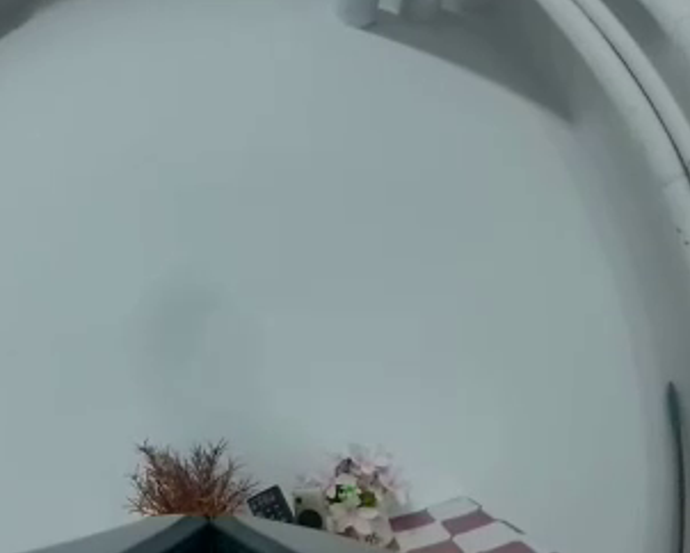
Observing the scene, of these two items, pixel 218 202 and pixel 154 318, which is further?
pixel 218 202

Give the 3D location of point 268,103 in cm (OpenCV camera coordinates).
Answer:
(-16.8, -44.4, 85.9)

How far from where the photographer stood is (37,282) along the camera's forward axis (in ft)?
2.018

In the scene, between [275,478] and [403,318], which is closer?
[275,478]

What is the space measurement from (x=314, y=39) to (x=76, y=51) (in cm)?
75.9

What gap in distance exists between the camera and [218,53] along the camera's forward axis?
0.895m

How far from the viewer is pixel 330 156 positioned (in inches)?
33.00

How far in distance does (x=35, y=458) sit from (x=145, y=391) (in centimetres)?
34.2

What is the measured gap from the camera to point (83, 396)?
566 millimetres

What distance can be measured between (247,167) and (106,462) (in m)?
0.752

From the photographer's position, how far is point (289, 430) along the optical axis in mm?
641

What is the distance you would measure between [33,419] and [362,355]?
77.1 centimetres

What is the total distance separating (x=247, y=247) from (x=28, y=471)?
75.4cm

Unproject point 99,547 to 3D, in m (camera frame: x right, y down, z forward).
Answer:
(-0.054, 0.065, 0.051)

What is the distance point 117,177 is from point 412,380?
83.1 cm

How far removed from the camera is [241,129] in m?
0.824

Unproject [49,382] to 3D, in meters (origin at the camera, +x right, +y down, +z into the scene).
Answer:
(-0.651, 0.224, 0.554)

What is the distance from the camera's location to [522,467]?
719 millimetres

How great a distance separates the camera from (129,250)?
2.240ft

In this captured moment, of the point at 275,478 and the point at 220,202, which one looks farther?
the point at 220,202

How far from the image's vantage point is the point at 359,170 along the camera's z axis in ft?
2.758
